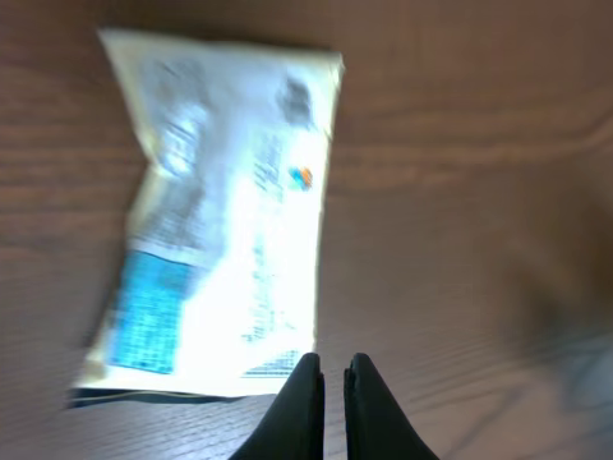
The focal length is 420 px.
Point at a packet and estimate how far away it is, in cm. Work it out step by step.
Location: (207, 331)
Opposite edges: (197, 394), (222, 43)
Apparent span = √((222 - 197)² + (394 - 43)²) = 352 px
Real span ≈ 21.2 cm
Distance from the camera = focal length · real span / apparent span = 420 · 21.2 / 352 = 25.3 cm
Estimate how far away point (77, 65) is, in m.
0.228
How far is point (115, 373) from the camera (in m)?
0.237
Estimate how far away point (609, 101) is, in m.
0.368
